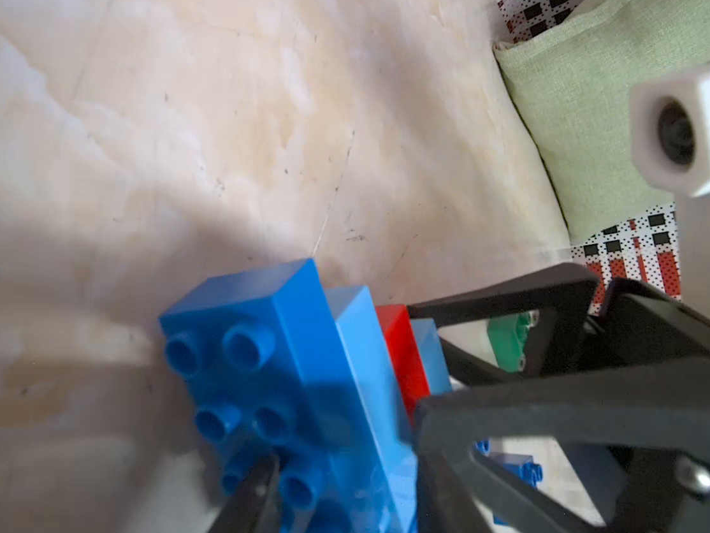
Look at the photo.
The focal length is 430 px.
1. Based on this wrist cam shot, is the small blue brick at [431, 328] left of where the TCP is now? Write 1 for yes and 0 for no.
0
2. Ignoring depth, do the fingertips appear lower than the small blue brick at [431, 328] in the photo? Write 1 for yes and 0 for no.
1
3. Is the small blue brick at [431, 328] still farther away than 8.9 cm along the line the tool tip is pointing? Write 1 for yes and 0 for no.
0
